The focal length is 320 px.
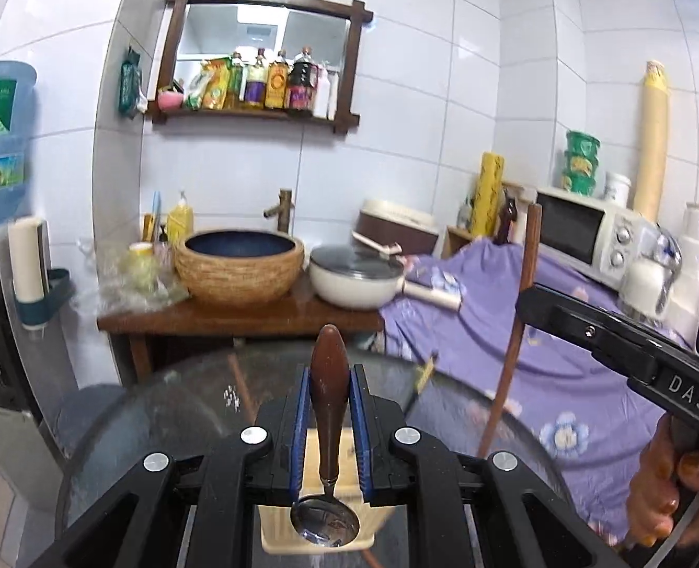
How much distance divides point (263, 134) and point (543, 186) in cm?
109.5

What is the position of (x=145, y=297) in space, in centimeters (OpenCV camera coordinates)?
(-54.2, 3.3, 73.3)

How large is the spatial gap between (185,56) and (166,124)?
0.273m

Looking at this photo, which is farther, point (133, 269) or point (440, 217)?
point (440, 217)

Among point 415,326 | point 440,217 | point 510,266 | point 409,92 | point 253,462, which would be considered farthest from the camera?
point 440,217

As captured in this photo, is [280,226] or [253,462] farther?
[280,226]

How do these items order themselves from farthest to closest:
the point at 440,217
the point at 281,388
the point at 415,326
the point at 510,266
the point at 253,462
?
the point at 440,217 → the point at 510,266 → the point at 415,326 → the point at 281,388 → the point at 253,462

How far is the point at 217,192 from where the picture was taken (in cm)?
105.4

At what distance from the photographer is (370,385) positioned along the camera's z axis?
0.612 meters

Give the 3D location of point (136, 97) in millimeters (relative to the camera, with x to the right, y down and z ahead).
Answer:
(-571, -522, 629)

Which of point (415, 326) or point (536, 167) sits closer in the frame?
point (415, 326)

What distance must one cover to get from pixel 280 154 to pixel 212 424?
94.4 cm

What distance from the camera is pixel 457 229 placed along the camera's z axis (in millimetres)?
1374

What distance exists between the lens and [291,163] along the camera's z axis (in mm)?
1106

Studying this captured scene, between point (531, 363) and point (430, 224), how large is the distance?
61.7cm

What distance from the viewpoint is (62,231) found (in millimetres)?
572

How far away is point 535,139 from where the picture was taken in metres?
1.090

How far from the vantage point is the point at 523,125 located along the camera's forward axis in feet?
3.748

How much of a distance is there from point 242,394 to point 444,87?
136.6 centimetres

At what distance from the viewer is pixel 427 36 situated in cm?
105.0

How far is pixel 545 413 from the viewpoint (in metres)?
0.684

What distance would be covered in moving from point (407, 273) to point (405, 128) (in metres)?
0.635

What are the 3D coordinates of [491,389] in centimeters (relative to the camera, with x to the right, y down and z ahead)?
(39.4, 28.6, 79.0)
